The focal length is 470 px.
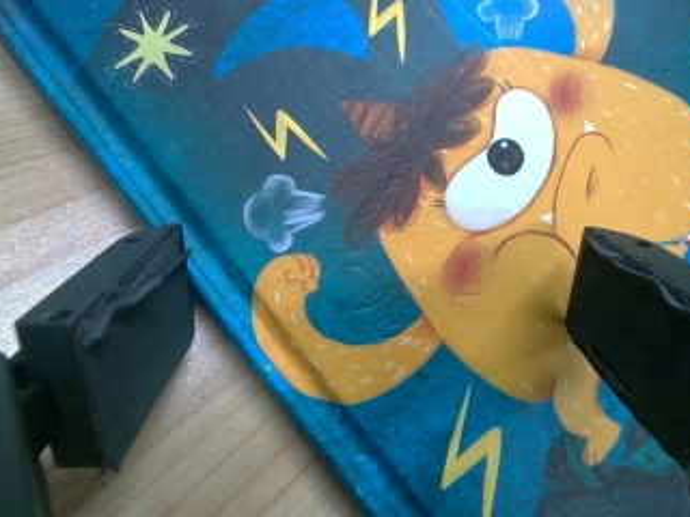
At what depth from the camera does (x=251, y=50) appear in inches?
4.41

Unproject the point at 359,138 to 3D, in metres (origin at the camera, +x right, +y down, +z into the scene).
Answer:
(0.003, -0.028, 0.110)

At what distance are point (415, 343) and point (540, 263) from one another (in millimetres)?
39

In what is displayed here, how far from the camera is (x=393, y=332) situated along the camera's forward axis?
0.10 m

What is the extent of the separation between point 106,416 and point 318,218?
56mm

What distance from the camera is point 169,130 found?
104 millimetres

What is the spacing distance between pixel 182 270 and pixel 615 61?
13.6 cm

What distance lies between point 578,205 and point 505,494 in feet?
0.24

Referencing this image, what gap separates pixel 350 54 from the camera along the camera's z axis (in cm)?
11.9

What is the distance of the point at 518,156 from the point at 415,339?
0.06m

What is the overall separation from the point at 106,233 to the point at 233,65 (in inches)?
1.89

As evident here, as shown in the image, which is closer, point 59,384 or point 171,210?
point 59,384

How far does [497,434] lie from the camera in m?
0.10

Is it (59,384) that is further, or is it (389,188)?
(389,188)

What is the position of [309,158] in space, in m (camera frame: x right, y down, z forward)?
(-0.008, -0.023, 0.106)

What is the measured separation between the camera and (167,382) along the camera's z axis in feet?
0.28

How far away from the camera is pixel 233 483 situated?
10.0 cm

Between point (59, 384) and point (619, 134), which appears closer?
point (59, 384)

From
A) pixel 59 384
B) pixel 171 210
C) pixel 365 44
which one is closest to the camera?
pixel 59 384

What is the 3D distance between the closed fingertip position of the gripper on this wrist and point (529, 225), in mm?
37

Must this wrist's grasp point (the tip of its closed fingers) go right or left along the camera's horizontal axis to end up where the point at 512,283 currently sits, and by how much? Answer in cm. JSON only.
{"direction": "right", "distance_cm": 2.8}

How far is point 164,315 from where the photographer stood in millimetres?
84

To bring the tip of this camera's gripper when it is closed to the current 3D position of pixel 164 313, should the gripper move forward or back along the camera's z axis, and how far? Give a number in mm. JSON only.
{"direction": "back", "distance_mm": 28}

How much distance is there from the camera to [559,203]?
0.12 m

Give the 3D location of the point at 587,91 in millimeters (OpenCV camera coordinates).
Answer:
(70, -48, 133)

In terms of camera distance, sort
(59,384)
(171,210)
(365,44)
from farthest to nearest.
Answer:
(365,44) > (171,210) > (59,384)

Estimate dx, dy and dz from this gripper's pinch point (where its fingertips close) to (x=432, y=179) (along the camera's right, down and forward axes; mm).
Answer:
(9, -21, 0)
